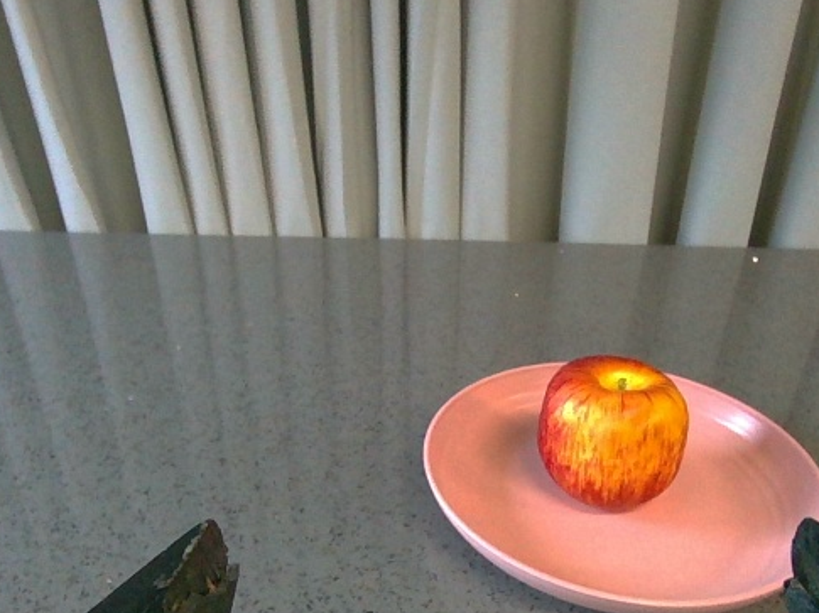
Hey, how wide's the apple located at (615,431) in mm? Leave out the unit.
67
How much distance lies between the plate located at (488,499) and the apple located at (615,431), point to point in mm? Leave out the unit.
76
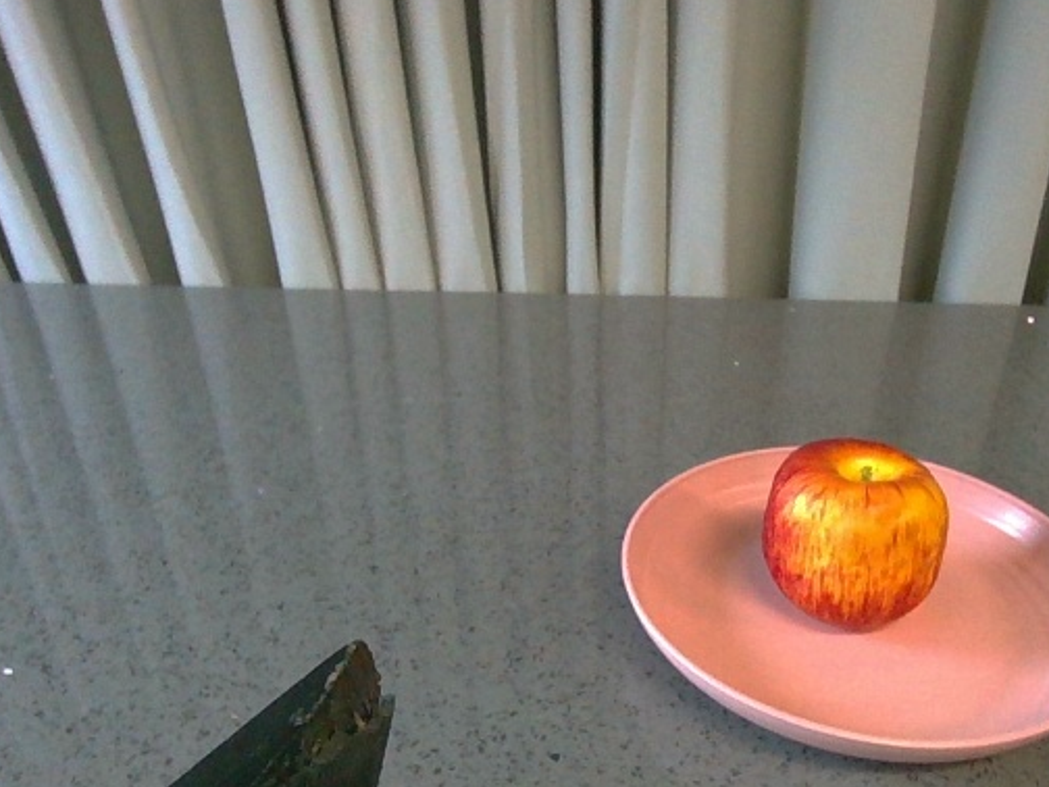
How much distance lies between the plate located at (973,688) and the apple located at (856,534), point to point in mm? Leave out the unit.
75
